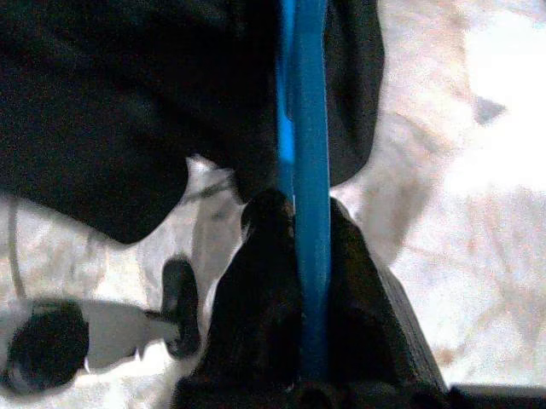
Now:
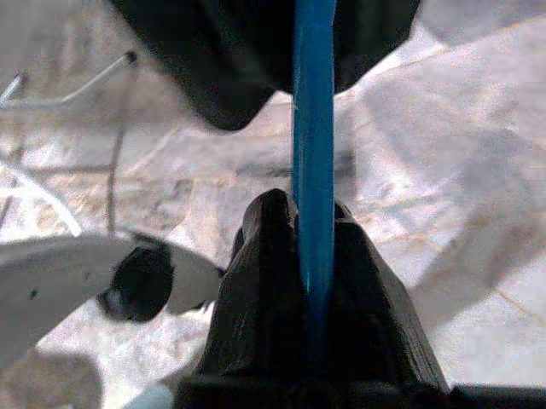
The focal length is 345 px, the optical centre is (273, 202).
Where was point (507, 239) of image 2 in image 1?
[398, 198]
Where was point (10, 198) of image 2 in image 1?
out of view
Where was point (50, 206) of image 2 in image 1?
out of view
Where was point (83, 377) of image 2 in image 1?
out of view
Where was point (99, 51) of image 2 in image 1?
out of view
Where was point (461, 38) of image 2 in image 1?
hidden
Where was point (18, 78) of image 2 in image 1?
out of view
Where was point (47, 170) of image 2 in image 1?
out of view
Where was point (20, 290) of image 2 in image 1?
out of view
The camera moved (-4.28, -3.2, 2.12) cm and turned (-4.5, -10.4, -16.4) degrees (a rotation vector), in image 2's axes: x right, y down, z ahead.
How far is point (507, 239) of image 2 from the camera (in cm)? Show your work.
In image 1: (398, 198)
Lens distortion: small
With the camera's turn undone = (398, 198) rotated by (4.5, 10.4, 16.4) degrees = (473, 218)
Shift in x = 473 − 507 = -34 px
Pixels from centre = 473 − 273 = 200 px
Depth = (focal length × move right − pixels from centre × move ahead) ÷ shift = (345 × (-4.28) − 200 × 2.12) ÷ (-34) = (-1476.6 − 424) ÷ (-34) = -1900.6 ÷ (-34) = 55.9 cm
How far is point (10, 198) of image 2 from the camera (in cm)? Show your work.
In image 1: out of view, so can't triangulate
Depth by eye ≈ 106.1 cm
